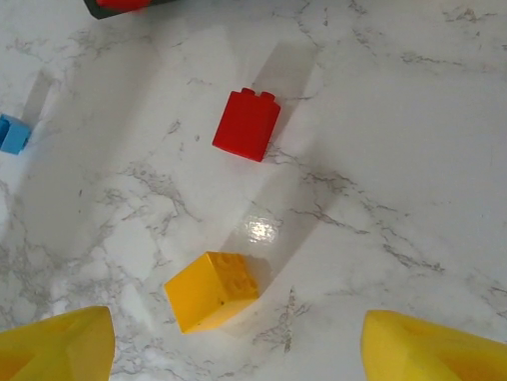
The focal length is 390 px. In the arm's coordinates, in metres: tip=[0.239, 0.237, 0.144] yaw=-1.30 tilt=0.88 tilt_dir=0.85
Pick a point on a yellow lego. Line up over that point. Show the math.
Yellow lego: pixel (214, 288)
Going straight down, the gripper lands at: (381, 308)
Error right in the picture ~ -0.080 m
Error up in the picture ~ 0.009 m
Picture right, in the arm's axes = (cos(yaw), sin(yaw)) = (cos(-1.30), sin(-1.30)) = (0.267, -0.964)
Picture up, in the arm's axes = (-sin(yaw), cos(yaw)) = (0.964, 0.267)
Move = error right * picture right + error up * picture up = -0.080 * (0.267, -0.964) + 0.009 * (0.964, 0.267) = (-0.013, 0.080) m
Goal = tip + move = (0.239, 0.237) + (-0.013, 0.080) = (0.226, 0.317) m
Length of the move = sqrt((-0.013)**2 + 0.080**2) = 0.081 m
Lined up to begin with (within 0.02 m)? 0.081 >= 0.02, so no
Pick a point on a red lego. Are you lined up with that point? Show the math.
Red lego: pixel (248, 123)
Going straight down, the gripper lands at: (381, 308)
Error right in the picture ~ -0.065 m
Error up in the picture ~ 0.108 m
Picture right, in the arm's axes = (cos(yaw), sin(yaw)) = (cos(-1.30), sin(-1.30)) = (0.267, -0.964)
Picture up, in the arm's axes = (-sin(yaw), cos(yaw)) = (0.964, 0.267)
Move = error right * picture right + error up * picture up = -0.065 * (0.267, -0.964) + 0.108 * (0.964, 0.267) = (0.087, 0.091) m
Goal = tip + move = (0.239, 0.237) + (0.087, 0.091) = (0.326, 0.328) m
Length of the move = sqrt(0.087**2 + 0.091**2) = 0.126 m
Lined up (within 0.02 m)? 0.126 >= 0.02, so no
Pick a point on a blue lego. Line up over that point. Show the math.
Blue lego: pixel (10, 136)
Going straight down, the gripper lands at: (381, 308)
Error right in the picture ~ -0.347 m
Error up in the picture ~ 0.157 m
Picture right, in the arm's axes = (cos(yaw), sin(yaw)) = (cos(-1.30), sin(-1.30)) = (0.267, -0.964)
Picture up, in the arm's axes = (-sin(yaw), cos(yaw)) = (0.964, 0.267)
Move = error right * picture right + error up * picture up = -0.347 * (0.267, -0.964) + 0.157 * (0.964, 0.267) = (0.059, 0.376) m
Goal = tip + move = (0.239, 0.237) + (0.059, 0.376) = (0.298, 0.613) m
Length of the move = sqrt(0.059**2 + 0.376**2) = 0.381 m
Lined up to begin with (within 0.02 m)? 0.381 >= 0.02, so no
